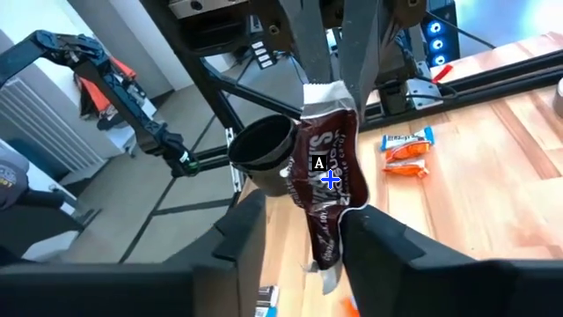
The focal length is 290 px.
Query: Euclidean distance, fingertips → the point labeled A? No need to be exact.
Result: approx. 2 centimetres
